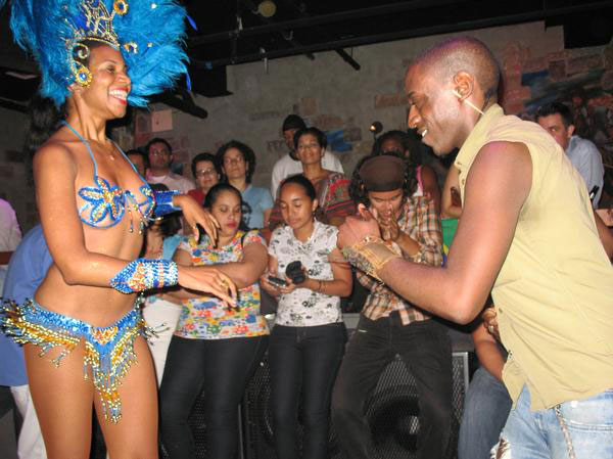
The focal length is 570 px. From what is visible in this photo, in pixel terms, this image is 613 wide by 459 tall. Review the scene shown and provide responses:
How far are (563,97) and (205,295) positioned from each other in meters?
6.08

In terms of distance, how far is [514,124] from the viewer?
1.50 metres

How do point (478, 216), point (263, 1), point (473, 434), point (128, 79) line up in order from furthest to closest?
point (263, 1) > point (473, 434) > point (128, 79) > point (478, 216)

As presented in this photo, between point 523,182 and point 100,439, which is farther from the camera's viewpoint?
point 100,439

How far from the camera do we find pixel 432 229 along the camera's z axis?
11.2 feet

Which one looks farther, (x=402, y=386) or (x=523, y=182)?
(x=402, y=386)

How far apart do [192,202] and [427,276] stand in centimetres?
139

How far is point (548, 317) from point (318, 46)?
6.11 meters

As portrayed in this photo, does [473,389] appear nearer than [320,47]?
Yes

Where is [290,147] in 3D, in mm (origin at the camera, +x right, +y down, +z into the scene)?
(-160, -827, 5719)

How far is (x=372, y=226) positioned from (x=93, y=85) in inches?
49.2

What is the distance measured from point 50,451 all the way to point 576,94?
24.6ft

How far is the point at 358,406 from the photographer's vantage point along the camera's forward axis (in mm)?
3195

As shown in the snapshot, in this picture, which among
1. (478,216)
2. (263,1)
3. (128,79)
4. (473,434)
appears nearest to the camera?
(478,216)

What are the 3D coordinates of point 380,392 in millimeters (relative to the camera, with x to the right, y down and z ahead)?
(439, 963, 3350)

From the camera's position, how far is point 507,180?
4.46 feet

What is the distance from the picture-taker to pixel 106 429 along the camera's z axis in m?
2.16

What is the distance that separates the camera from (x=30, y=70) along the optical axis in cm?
325

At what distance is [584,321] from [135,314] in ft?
5.42

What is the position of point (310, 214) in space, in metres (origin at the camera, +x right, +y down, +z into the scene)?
(0.02, -0.10, 3.85)

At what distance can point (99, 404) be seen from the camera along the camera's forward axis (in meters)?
2.14

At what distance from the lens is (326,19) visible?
600 cm

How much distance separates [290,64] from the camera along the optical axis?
8961 millimetres
